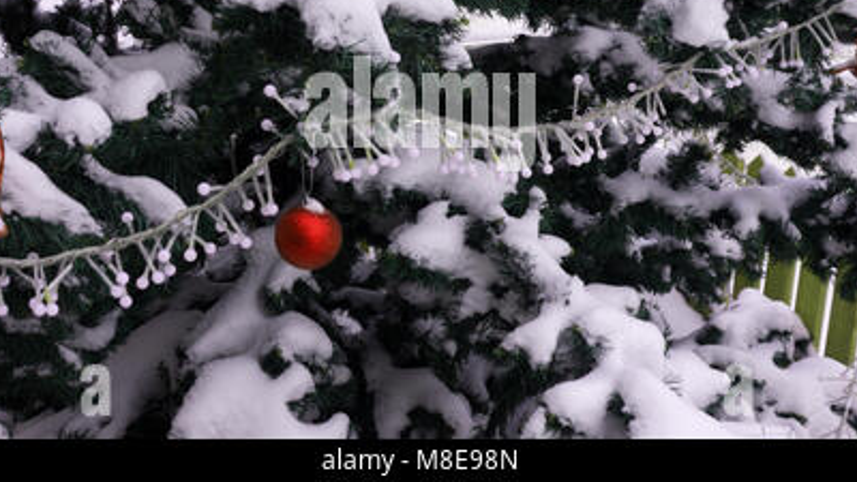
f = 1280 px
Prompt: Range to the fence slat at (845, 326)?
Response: Depth: 263.5 cm.

